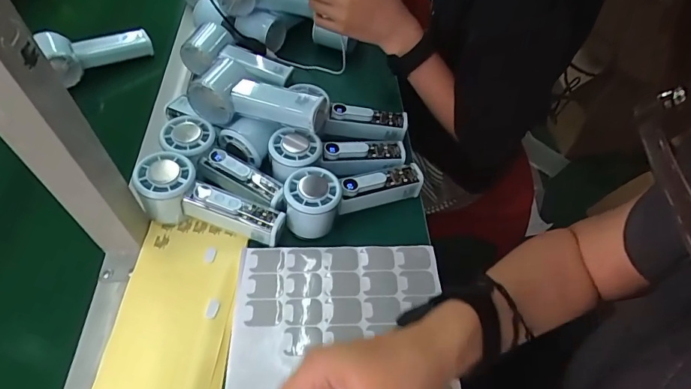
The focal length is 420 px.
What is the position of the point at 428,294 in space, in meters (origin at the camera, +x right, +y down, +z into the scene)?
(0.081, 0.097, 0.404)

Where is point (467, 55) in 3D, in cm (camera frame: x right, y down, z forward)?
(15.3, -17.5, 52.3)

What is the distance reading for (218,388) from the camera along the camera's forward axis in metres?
0.353

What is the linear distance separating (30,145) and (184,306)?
7.35 inches

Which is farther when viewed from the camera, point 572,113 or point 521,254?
point 572,113

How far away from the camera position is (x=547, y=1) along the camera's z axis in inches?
19.91

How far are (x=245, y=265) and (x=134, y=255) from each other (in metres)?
0.123

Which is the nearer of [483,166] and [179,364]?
[179,364]

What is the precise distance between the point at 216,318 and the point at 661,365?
1.099 ft

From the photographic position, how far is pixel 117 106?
2.051 feet

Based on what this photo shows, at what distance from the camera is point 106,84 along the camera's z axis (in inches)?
23.73

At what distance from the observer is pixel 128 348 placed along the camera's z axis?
0.366 meters

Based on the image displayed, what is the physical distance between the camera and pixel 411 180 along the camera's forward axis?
1.529 ft

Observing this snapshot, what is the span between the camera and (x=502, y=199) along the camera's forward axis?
32.21 inches

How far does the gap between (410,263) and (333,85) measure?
309mm

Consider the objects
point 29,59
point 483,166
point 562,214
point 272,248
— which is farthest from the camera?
point 562,214

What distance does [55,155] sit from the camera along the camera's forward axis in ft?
1.023

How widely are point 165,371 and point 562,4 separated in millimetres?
600

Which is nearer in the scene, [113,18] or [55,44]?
[55,44]

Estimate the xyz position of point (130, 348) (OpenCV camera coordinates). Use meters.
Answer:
(-0.190, 0.135, 0.367)

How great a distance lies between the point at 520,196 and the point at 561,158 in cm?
86.1

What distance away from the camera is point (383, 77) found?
558mm

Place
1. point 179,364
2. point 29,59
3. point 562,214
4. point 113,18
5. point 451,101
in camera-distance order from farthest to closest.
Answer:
point 562,214 > point 113,18 > point 451,101 > point 179,364 > point 29,59
